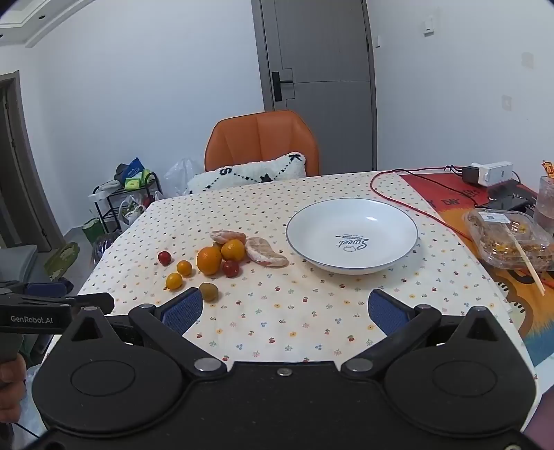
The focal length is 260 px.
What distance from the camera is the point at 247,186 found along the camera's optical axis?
70.4 centimetres

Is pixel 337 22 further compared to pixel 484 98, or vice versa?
pixel 337 22

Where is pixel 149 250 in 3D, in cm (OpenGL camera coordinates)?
(-27.1, -4.5, -46.7)

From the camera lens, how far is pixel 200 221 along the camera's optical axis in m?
0.552

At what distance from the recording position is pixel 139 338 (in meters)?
0.075

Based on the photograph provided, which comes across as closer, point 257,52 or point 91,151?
point 257,52

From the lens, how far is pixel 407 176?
65.6cm

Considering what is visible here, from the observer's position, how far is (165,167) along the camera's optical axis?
1.996 m

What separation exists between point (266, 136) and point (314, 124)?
3.195ft

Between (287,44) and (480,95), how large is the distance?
142.4 centimetres

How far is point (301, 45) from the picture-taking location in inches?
61.99

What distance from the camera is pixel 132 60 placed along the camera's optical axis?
1.492m

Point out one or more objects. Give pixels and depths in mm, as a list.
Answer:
- empty bowl [352, 235]: 429 mm

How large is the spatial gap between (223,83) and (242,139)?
999mm

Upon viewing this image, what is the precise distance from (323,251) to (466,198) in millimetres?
414

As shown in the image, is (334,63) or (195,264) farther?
(334,63)

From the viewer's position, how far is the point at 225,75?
1.670 meters

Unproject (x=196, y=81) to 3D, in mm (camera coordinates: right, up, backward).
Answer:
(-674, 1126, -1670)
